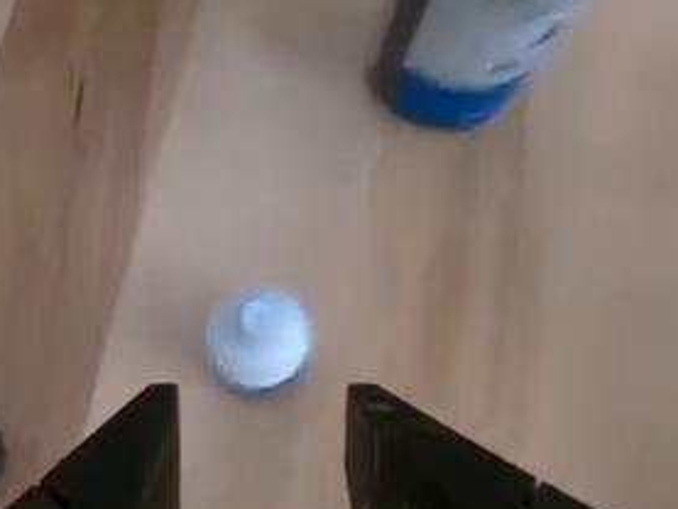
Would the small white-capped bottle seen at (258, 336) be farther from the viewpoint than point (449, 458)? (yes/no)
yes
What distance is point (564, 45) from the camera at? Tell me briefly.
Close to 194 millimeters.
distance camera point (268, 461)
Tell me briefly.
161 millimeters.
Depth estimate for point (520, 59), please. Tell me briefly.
Roughly 156 millimeters from the viewpoint.
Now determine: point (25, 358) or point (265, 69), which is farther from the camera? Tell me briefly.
Point (265, 69), it's more distant.
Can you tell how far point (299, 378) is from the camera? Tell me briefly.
Roughly 166 millimeters.
